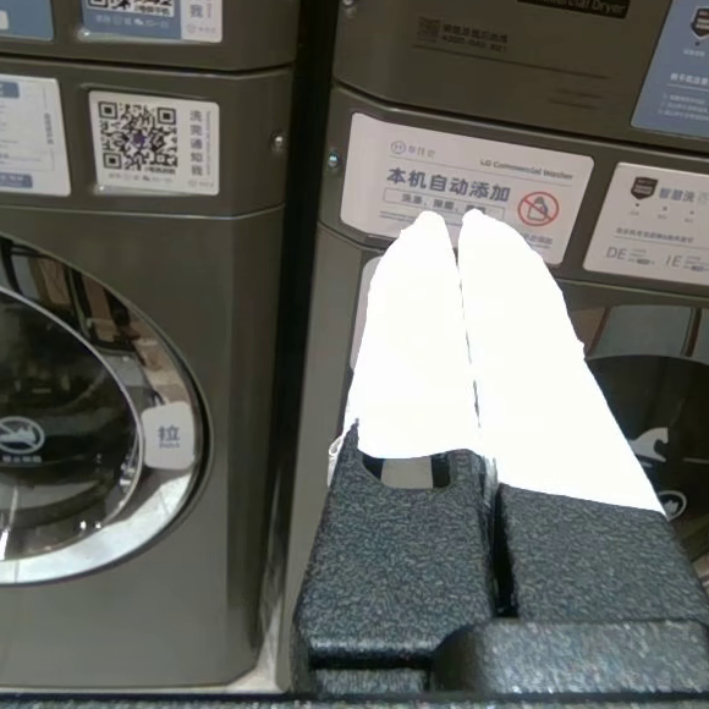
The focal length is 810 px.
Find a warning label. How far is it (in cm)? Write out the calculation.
Pixel: (421, 169)
Edge pixels: (346, 170), (575, 214)
Apparent size = √((575 − 346)² + (214 − 170)²) = 233 px
Real size ≈ 18.8 cm
Depth = focal length × real size ÷ apparent size = 810 × 18.8 ÷ 233 = 65.4 cm
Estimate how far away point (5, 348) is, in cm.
77.9
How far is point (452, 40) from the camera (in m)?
0.57
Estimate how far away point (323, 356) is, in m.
0.78
